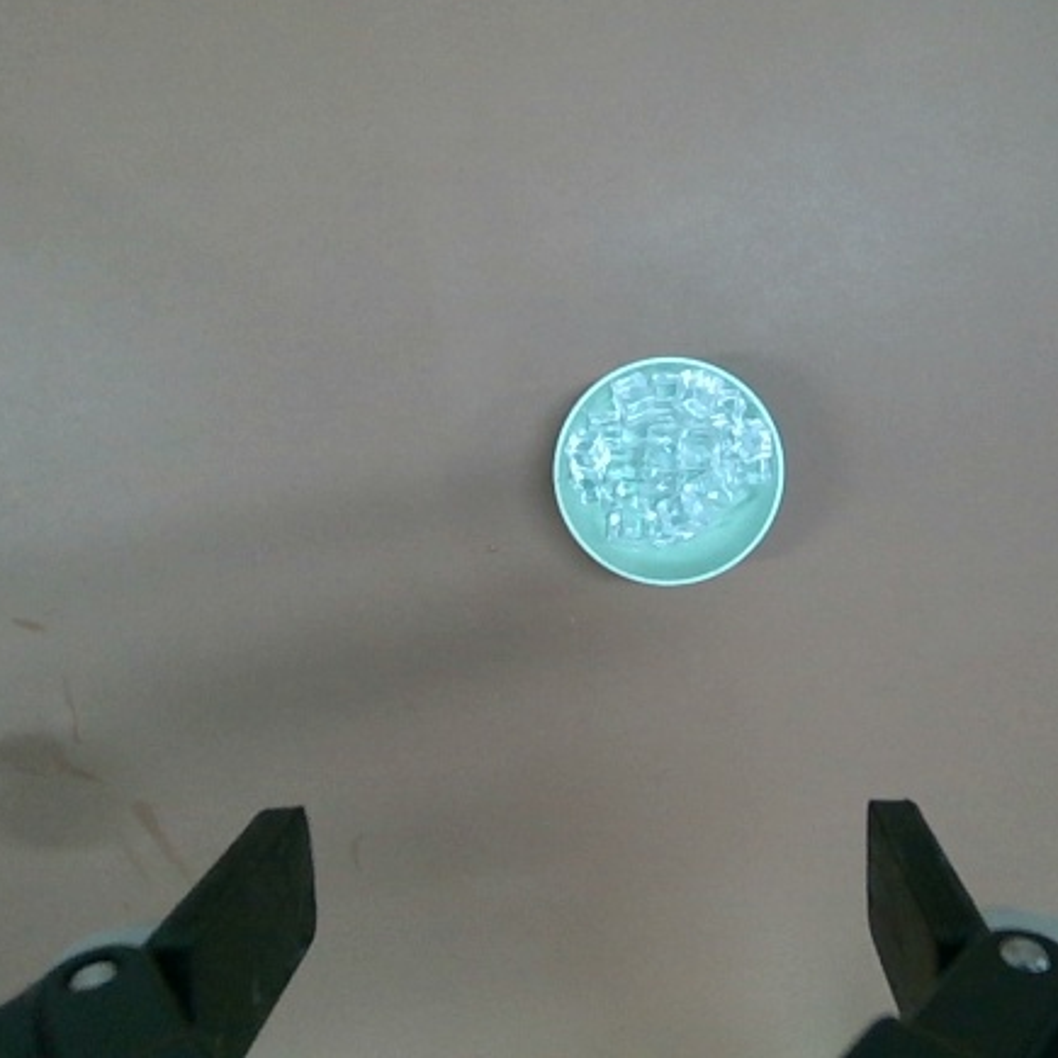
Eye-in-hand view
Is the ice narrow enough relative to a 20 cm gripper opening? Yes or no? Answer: yes
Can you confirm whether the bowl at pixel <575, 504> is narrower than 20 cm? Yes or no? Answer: yes
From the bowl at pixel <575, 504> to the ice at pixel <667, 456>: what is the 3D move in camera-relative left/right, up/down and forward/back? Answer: right 5.5 cm, up 2.9 cm, forward 0.8 cm
